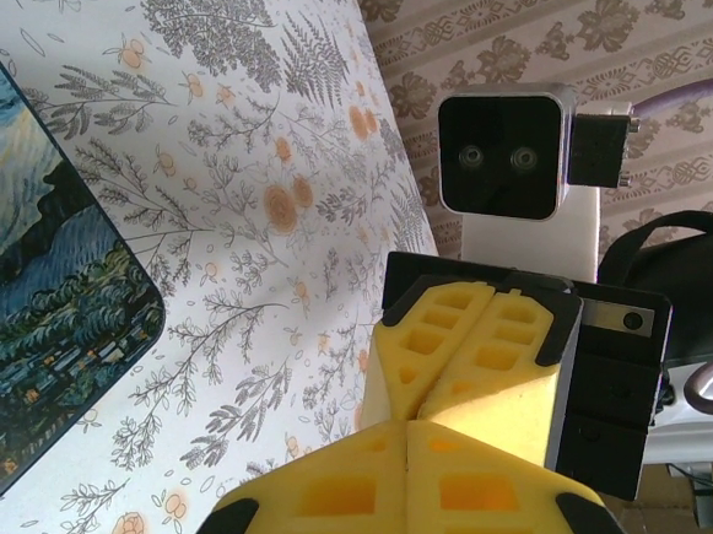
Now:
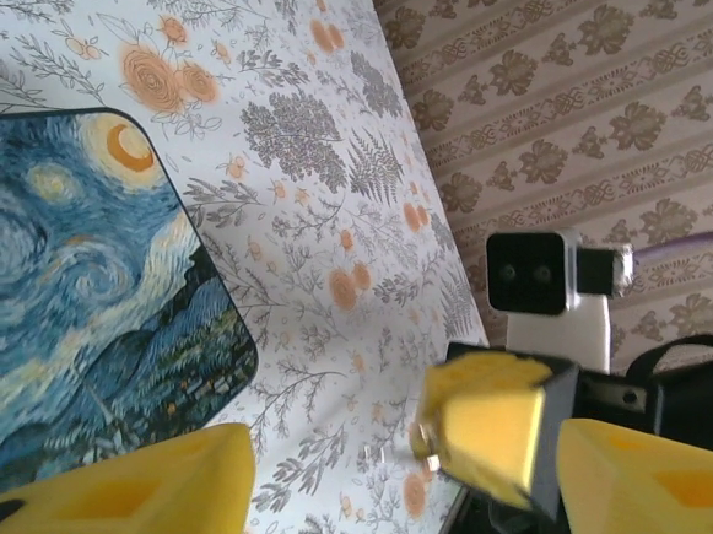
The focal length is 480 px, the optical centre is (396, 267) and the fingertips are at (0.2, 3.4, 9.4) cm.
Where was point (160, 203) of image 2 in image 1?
out of view
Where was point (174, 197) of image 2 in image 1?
[9, 87]
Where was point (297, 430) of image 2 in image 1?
[232, 373]
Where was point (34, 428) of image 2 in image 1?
out of view
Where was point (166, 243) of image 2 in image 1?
[2, 159]
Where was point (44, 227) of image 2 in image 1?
out of view
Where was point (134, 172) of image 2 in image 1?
out of view
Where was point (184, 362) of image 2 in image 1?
[48, 329]
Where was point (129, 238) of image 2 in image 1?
out of view
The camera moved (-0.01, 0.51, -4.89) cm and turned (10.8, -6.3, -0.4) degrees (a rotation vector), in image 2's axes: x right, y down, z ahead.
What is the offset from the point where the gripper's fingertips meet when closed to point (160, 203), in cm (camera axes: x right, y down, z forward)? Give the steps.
Match in image 1: out of view, so can't triangulate
Depth by eye ≈ 19.7 cm
Right of the camera = (x - centre x) * depth / focal length = (160 - 396) * 19.7 / 480 = -9.7 cm
Down from the camera = (y - centre y) * depth / focal length = (203 - 267) * 19.7 / 480 = -2.6 cm
From the fingertips = (right, down, depth) - fingertips = (-9.7, -2.6, 19.7) - (0.2, 3.4, 9.4) = (-9.9, -6.0, 10.3) cm
Between the fingers? no
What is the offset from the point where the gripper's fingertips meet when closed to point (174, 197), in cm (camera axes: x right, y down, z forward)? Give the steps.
Match in image 1: (9, 87)
Lens distortion: small
Corrected for the turn = (9, 87) rotated by (-10.8, 6.3, 0.4) degrees = (106, 192)
Disparity in x = 106 - 174 = -68 px
Pixels from centre = 106 - 396 = -290 px
Depth = (focal length * move right - pixels from centre * move ahead) / disparity = (480 * (-0.01) - (-290) * (-4.89)) / (-68) = (-4.8 - 1418.1) / (-68) = -1422.9 / (-68) = 20.9 cm
Right of the camera = (x - centre x) * depth / focal length = (174 - 396) * 20.9 / 480 = -9.7 cm
Down from the camera = (y - centre y) * depth / focal length = (197 - 267) * 20.9 / 480 = -3.0 cm
From the fingertips = (right, down, depth) - fingertips = (-9.7, -3.0, 20.9) - (0.2, 3.4, 9.4) = (-9.9, -6.4, 11.5) cm
Between the fingers? no
